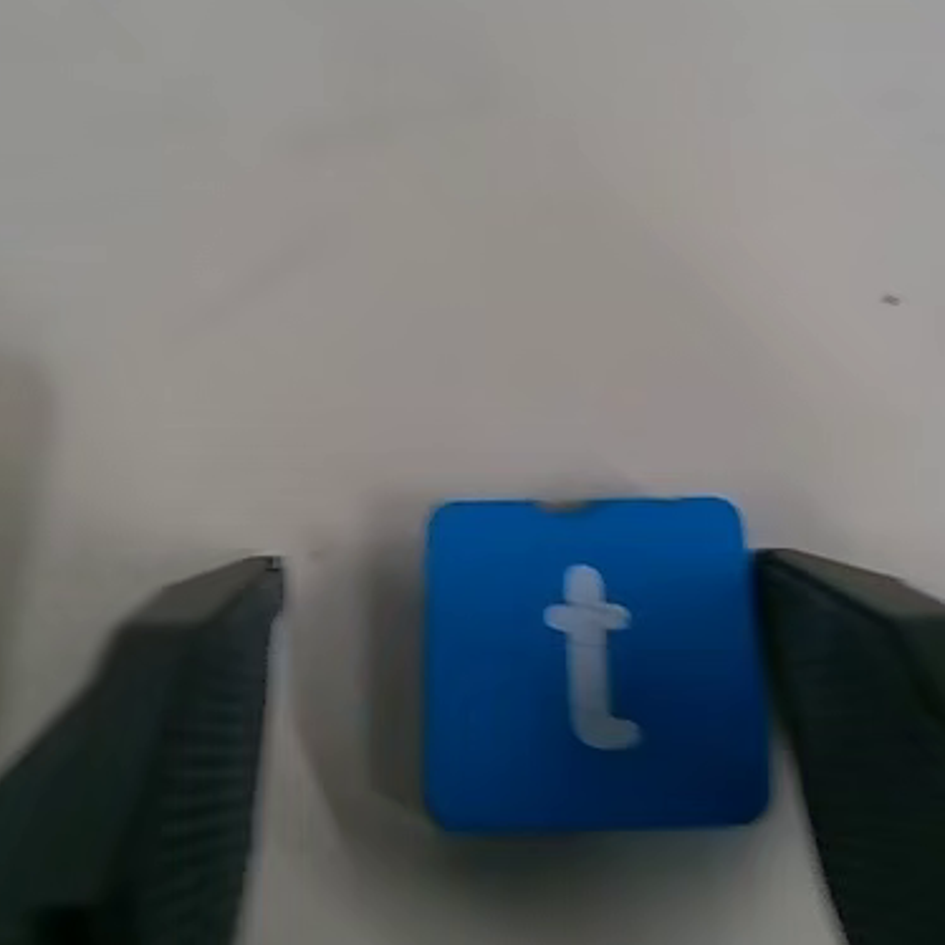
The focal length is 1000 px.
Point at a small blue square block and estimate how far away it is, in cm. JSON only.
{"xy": [595, 686], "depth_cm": 10.3}
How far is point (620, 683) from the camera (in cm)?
10.2
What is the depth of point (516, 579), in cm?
10.7
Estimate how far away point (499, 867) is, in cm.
11.1
